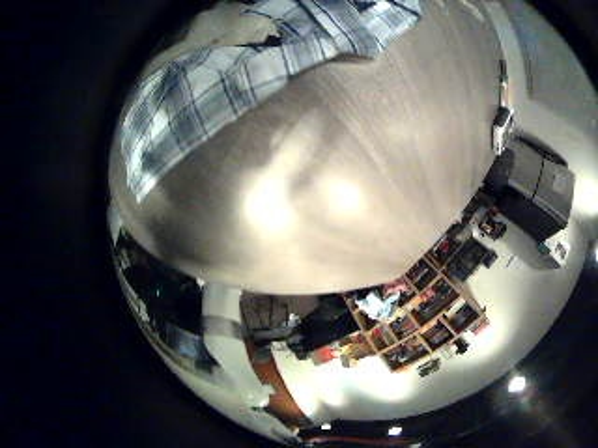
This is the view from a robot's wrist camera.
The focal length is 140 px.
Query: The point at (479,219): more than 110 cm from the lens or not? Write 1 for yes and 0 for no.
Result: 1
Query: For this image, is the camera closer to the point at (271,254) or not, when compared with the point at (232,159)? Write 1 for yes and 0 for no.
Result: 0
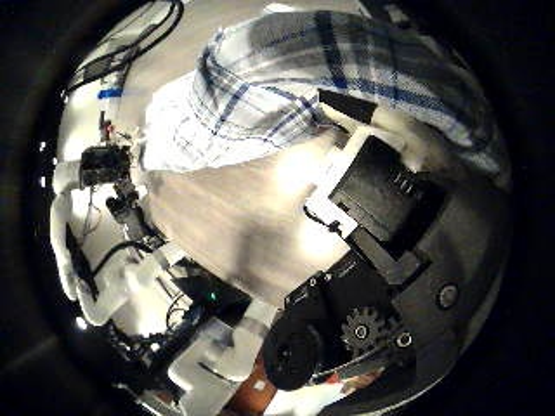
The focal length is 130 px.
Query: The point at (235,240): more than 11 cm from the lens or not? Write 1 for yes and 0 for no.
Result: 1
Query: For this image, is the camera closer to the point at (170,196) or not, when compared with the point at (169,226)? Write 1 for yes and 0 for no.
Result: 1
